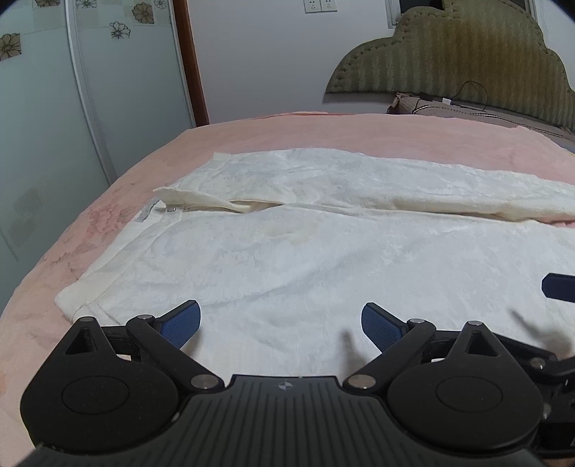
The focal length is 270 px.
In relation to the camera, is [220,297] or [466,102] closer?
[220,297]

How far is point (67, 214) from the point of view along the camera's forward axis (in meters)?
0.666

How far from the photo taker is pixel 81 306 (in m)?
0.189

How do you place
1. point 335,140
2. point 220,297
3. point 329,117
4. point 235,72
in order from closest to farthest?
point 220,297 < point 335,140 < point 329,117 < point 235,72

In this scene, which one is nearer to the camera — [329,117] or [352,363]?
[352,363]

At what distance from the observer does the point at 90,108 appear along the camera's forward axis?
0.698 m

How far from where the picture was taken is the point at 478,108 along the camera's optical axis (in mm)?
1072

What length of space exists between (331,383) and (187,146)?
0.619 metres

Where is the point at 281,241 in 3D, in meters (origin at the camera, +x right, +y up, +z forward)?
(-0.003, 0.000, 0.246)

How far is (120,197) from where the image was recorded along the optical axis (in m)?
0.390

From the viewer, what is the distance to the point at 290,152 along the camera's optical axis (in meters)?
0.352

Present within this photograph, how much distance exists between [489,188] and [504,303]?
20.1 cm

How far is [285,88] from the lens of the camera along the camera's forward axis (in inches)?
53.33

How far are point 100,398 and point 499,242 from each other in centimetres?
33.2

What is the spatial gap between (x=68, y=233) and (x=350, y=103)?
56.87 inches

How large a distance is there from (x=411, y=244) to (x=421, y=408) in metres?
0.200

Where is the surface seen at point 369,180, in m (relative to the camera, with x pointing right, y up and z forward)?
(0.101, 0.073, 0.307)

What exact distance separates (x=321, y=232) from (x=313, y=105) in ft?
4.524

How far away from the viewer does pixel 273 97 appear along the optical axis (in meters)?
1.397

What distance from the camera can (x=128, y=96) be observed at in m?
0.898

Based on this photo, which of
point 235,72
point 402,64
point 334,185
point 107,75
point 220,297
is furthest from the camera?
point 235,72

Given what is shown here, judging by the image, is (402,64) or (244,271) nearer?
(244,271)

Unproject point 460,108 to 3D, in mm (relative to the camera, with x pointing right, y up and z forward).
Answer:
(879, 663, 1020)
